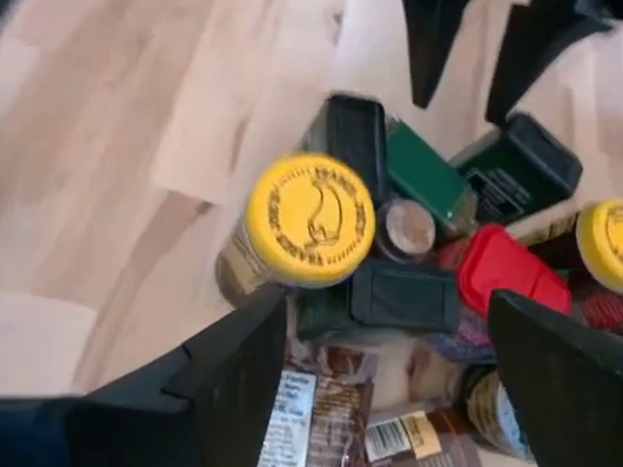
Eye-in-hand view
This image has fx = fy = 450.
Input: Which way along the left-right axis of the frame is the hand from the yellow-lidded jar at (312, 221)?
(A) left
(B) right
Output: (B)
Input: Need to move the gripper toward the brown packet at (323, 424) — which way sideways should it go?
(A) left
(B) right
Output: (A)
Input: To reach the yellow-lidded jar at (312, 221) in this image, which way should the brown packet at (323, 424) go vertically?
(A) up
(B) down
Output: (A)
